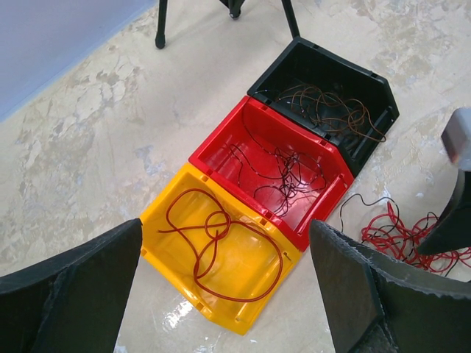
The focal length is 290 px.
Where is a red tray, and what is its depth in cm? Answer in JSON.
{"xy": [255, 135], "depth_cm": 44.4}
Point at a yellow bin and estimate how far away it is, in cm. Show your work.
Pixel: (244, 270)
Endpoints: (150, 205), (272, 294)
Span in the image = √((272 − 150)² + (294 − 205)²) = 151 px
Physical span ≈ 17.9 cm
Depth = focal length × physical span / span in the image = 290 × 17.9 / 151 = 34.4 cm
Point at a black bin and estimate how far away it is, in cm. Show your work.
Pixel: (347, 88)
Endpoints: (278, 57), (384, 139)
Span in the image = √((384 − 278)² + (139 − 57)²) = 134 px
Physical span ≈ 18.5 cm
Depth = focal length × physical span / span in the image = 290 × 18.5 / 134 = 40.0 cm
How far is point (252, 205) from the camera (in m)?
0.333
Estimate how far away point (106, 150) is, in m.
0.470
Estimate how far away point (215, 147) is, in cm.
38.2
